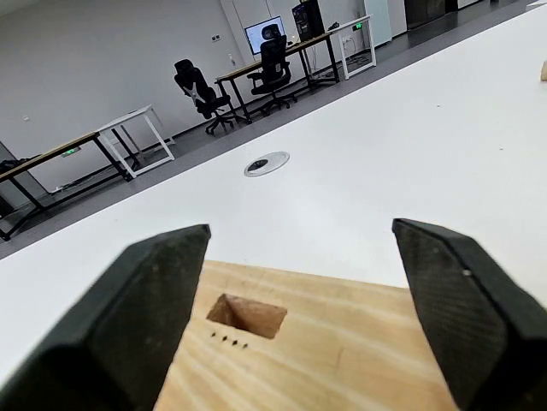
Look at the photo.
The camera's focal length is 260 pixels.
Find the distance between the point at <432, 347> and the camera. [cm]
Approximately 7.3 cm.
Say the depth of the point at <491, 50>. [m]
Depth: 0.402 m.
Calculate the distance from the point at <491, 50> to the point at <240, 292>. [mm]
Straight line: 531 mm.
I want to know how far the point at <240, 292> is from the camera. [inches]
I'd say 5.2 in.
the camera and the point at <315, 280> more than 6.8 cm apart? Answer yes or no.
yes
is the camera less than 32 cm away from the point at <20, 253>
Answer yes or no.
no
